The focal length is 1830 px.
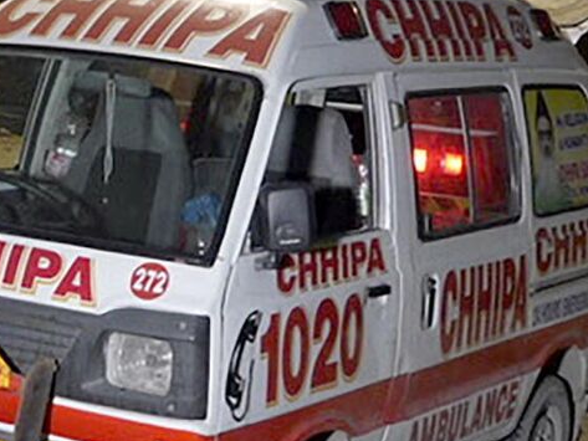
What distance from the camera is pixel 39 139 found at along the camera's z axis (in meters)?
6.35

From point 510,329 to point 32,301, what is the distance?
202 cm

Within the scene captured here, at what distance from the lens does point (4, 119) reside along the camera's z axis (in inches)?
285

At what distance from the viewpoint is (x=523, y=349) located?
6587mm

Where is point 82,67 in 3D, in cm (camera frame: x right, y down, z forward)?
(-74, -53, 636)

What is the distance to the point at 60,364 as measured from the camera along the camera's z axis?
4988mm

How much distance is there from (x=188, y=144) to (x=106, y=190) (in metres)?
0.29

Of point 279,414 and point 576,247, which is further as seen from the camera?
point 576,247

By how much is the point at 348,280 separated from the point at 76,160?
3.41ft

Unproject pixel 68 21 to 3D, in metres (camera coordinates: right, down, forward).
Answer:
(-0.71, -0.62, 5.69)

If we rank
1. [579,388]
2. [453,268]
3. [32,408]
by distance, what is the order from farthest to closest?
[579,388] > [453,268] > [32,408]

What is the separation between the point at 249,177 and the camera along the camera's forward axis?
203 inches

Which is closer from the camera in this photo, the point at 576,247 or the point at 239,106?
the point at 239,106

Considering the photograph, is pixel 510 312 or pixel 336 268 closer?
pixel 336 268

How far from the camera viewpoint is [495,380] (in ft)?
21.1

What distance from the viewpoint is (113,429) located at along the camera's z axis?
4909 millimetres

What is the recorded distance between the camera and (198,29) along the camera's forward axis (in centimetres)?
551

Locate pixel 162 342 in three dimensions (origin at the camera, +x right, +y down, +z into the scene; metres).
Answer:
(-0.35, 0.33, 4.89)

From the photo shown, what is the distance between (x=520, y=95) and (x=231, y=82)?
145cm

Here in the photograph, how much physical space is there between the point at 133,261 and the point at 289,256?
452mm

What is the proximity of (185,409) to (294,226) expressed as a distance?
0.58 m

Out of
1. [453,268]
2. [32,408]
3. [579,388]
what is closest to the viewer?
[32,408]

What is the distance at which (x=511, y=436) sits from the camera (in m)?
6.76
